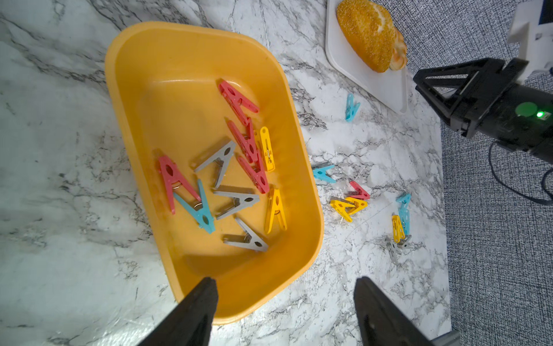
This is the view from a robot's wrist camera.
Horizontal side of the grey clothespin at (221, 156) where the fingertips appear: right
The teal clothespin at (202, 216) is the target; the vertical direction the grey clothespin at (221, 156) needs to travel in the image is down.
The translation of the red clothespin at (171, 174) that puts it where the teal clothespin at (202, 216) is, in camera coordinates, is 3cm right, 4cm down and 1cm forward.
